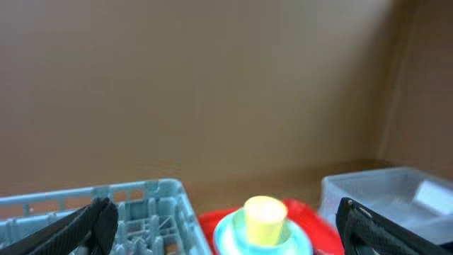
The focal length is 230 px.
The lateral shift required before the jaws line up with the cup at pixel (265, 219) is 6.8 cm to the right.
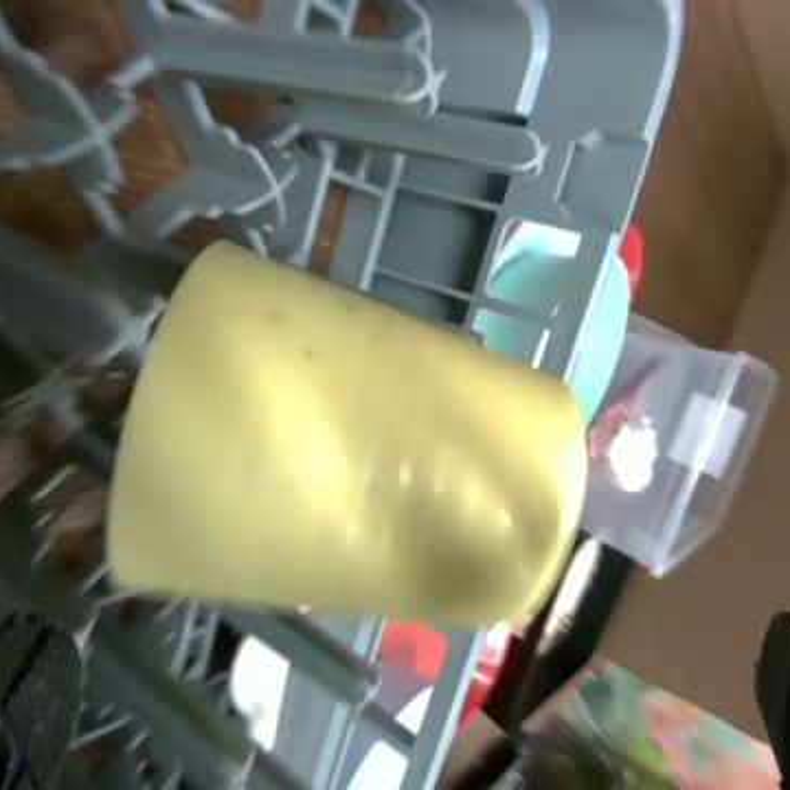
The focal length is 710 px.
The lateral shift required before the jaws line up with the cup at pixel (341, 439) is 1.3 cm to the left.
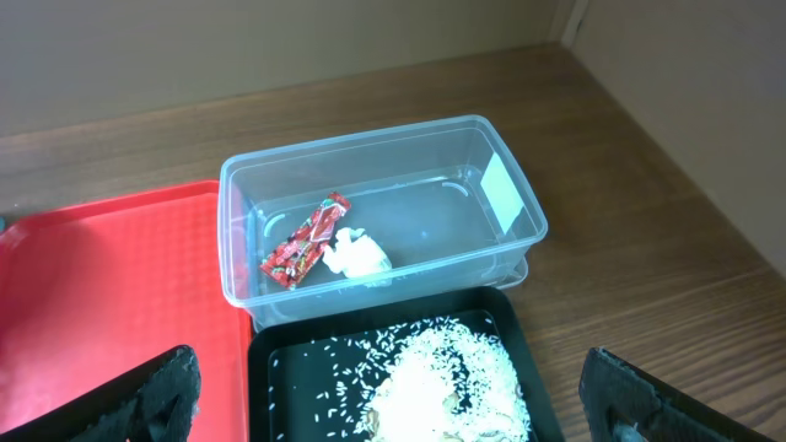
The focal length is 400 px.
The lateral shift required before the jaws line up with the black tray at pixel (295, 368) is 9.8 cm to the left.
